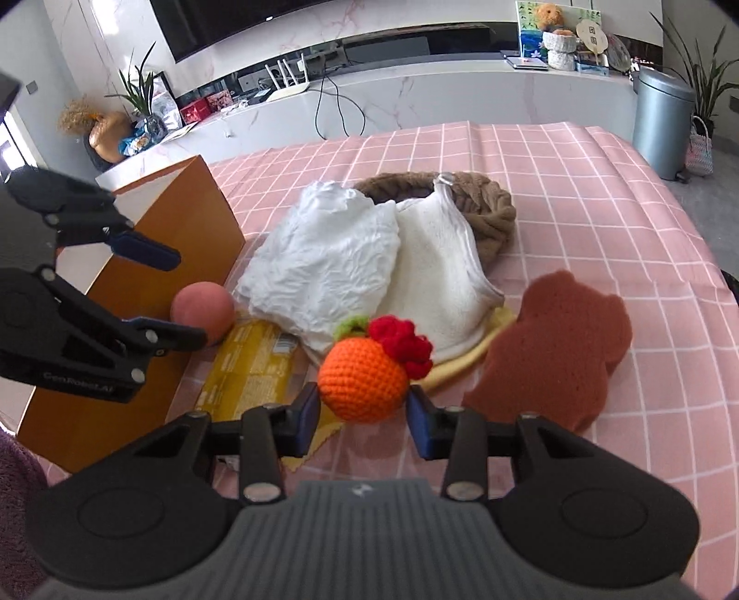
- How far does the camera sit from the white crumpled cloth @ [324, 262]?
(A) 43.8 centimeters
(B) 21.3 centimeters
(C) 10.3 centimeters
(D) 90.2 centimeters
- (B) 21.3 centimeters
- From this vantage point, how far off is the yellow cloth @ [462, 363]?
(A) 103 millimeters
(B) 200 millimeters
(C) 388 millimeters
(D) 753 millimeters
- (B) 200 millimeters
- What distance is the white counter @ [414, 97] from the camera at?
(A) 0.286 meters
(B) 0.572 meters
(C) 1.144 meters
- (C) 1.144 meters
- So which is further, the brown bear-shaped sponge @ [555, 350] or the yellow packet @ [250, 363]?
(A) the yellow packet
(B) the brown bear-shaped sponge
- (A) the yellow packet
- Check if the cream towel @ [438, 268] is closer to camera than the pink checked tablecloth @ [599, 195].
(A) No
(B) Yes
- (B) Yes
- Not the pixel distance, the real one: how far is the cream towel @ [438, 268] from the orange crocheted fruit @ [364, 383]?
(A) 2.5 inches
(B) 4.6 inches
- (B) 4.6 inches
